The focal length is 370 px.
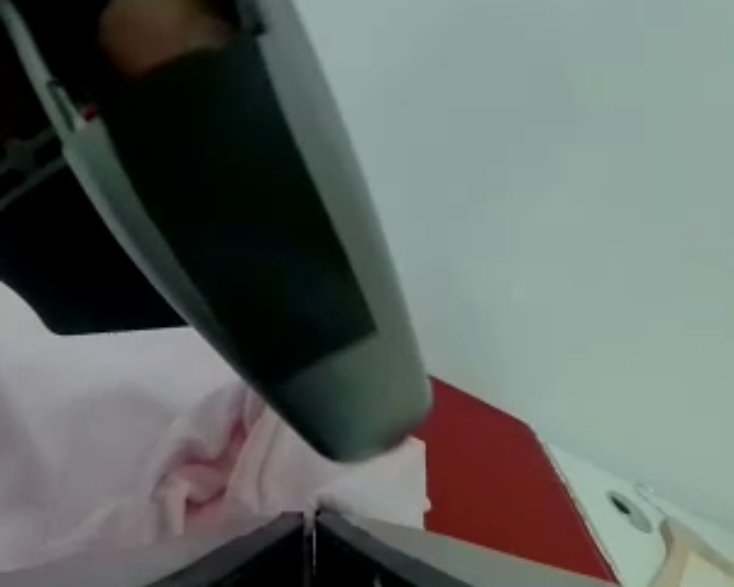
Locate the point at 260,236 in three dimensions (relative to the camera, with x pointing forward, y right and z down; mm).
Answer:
(66, -19, -11)

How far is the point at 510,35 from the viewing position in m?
0.420

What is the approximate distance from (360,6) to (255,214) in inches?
20.45

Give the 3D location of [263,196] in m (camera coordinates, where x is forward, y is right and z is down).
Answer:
(0.064, -0.018, -0.018)

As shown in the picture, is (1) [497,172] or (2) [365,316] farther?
(1) [497,172]

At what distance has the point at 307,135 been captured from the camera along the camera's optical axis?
64 mm

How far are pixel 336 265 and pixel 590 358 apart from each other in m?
0.490

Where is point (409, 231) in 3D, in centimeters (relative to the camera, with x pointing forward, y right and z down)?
(46.3, 5.3, -7.7)

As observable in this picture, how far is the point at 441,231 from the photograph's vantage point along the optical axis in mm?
459

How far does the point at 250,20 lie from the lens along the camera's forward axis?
0.055 meters

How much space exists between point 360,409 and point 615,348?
48.5 cm

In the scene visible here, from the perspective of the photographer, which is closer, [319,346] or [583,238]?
[319,346]

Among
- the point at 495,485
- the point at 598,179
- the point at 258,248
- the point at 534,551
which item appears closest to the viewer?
the point at 258,248

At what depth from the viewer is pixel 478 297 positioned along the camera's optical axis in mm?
462

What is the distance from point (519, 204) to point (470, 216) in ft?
0.203

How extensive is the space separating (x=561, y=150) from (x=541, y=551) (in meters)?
0.427

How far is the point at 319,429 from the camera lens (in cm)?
8.8

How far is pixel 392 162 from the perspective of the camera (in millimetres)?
456

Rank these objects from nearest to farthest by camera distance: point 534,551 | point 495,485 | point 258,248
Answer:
point 258,248 < point 534,551 < point 495,485

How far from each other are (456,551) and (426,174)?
44.1 centimetres

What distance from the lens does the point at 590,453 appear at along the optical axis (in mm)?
462

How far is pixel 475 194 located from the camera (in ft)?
1.475

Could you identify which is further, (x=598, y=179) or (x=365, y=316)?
(x=598, y=179)
